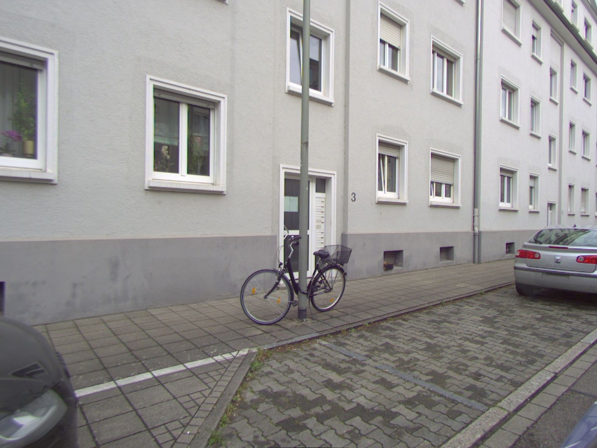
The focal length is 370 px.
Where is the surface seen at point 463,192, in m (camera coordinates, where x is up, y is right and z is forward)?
(0.97, 5.27, 11.61)

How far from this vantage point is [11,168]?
4.70m

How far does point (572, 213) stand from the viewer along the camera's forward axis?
725 inches

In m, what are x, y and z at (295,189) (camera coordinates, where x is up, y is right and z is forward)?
(0.70, -0.06, 7.66)

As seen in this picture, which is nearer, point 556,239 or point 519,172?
point 556,239

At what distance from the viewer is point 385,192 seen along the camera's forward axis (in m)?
9.39

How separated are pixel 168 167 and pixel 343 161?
3.88m

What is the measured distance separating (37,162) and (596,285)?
863 cm

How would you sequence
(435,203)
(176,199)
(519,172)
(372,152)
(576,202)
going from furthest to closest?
(576,202) > (519,172) > (435,203) > (372,152) > (176,199)

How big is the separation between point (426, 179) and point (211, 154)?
6418 millimetres

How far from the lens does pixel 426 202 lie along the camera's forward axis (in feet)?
33.6

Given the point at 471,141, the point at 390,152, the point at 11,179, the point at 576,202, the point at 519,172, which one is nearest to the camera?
the point at 11,179

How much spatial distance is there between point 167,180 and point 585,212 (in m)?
22.5

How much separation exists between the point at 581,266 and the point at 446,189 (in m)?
5.83

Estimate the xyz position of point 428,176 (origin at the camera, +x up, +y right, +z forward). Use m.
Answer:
(1.29, 3.65, 10.29)

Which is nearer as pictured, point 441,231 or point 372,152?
point 372,152

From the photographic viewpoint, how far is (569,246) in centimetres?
636

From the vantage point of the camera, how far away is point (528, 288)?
24.0 ft

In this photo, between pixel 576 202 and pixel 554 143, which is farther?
pixel 576 202

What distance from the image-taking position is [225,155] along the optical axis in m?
6.29

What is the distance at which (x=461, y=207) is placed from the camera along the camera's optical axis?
11526 mm

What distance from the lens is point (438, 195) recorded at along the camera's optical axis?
1105 centimetres

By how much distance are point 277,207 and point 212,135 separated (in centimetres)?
176
